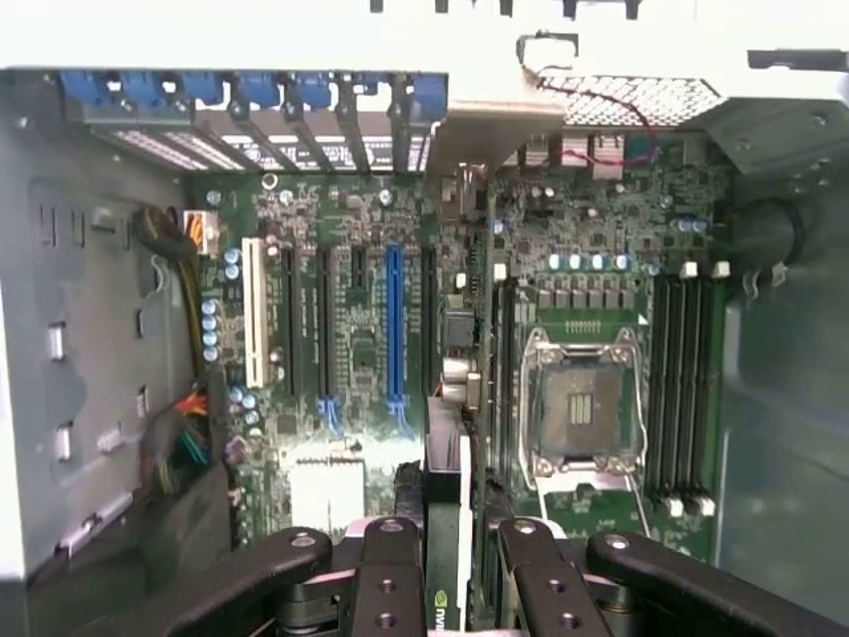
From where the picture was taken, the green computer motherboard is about 0.312 metres away.
